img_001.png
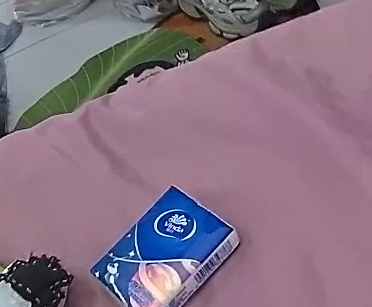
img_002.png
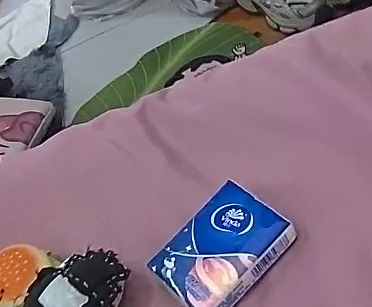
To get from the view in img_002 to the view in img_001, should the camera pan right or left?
right
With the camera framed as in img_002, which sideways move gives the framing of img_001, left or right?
right
